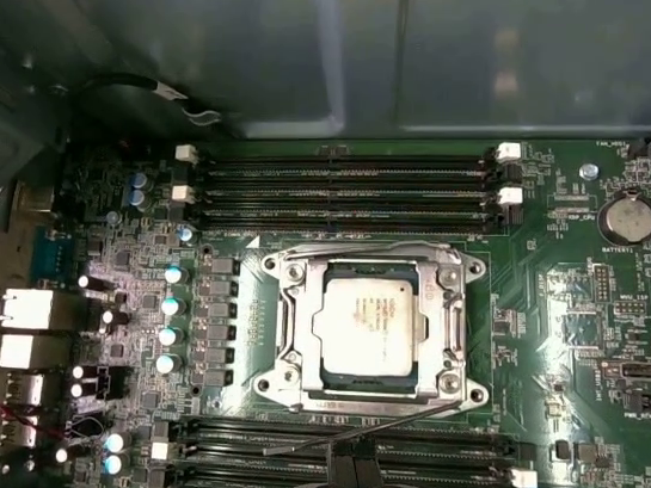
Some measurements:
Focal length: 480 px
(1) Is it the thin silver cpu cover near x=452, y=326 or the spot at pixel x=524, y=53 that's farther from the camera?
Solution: the thin silver cpu cover near x=452, y=326
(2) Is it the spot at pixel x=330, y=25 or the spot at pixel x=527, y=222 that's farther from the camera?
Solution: the spot at pixel x=527, y=222
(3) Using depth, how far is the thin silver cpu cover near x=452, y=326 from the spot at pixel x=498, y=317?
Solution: 22 mm
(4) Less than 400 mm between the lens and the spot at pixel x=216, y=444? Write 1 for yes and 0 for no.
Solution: 1
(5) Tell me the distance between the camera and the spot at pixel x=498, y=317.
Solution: 210 mm
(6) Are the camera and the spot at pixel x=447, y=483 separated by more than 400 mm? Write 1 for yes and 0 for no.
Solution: 0
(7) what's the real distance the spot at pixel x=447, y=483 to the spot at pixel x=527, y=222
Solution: 120 mm
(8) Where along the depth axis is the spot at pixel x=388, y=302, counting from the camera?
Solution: 208 mm
